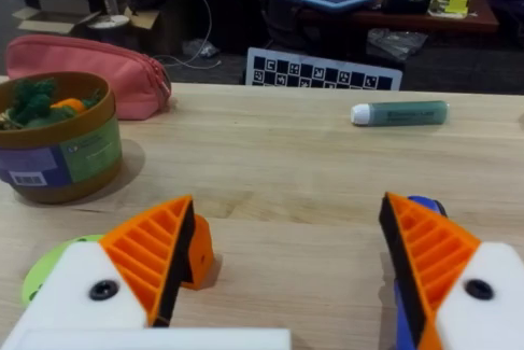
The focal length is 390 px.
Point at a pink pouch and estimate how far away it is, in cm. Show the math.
Position in the image: (39, 53)
Opposite edges: (12, 42), (167, 99)
Span in pixels = sqrt((167 - 12)^2 + (99 - 42)^2) = 165 px
Real span ≈ 23.0 cm
Depth = focal length * real span / span in pixels = 390 * 23.0 / 165 = 54.4 cm
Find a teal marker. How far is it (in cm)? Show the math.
Position in the image: (418, 112)
Opposite edges: (351, 113), (447, 113)
Span in pixels = 447 - 351 = 96 px
Real span ≈ 13.5 cm
Depth = focal length * real span / span in pixels = 390 * 13.5 / 96 = 54.8 cm
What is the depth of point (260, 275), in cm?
35.3
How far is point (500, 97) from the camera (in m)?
0.627
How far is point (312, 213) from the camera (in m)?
0.416
